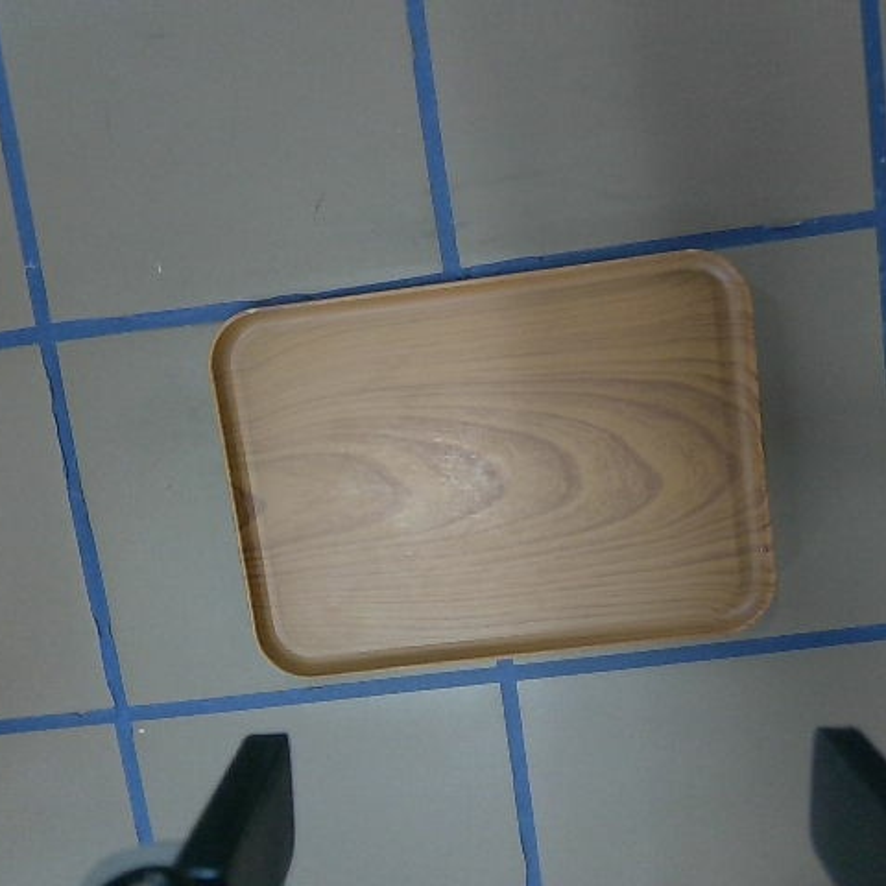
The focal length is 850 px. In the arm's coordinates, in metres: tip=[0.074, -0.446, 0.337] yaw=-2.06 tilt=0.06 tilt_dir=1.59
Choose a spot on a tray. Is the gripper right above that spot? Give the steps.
Tray: pixel (501, 466)
Spot straight below the gripper: (530, 465)
Gap right in the image ~ -0.018 m
Gap up in the image ~ 0.000 m
Image right, in the arm's axes = (cos(yaw), sin(yaw)) = (cos(-2.06), sin(-2.06)) = (-0.470, -0.883)
Image up, in the arm's axes = (-sin(yaw), cos(yaw)) = (0.883, -0.470)
Move = gap right * image right + gap up * image up = -0.018 * (-0.470, -0.883) + 0.000 * (0.883, -0.470) = (0.008, 0.016) m
New position = tip + move = (0.074, -0.446) + (0.008, 0.016) = (0.082, -0.430) m
Length of the move = sqrt(0.008**2 + 0.016**2) = 0.018 m
Lined up (within 0.02 m)? 0.018 < 0.02, so yes
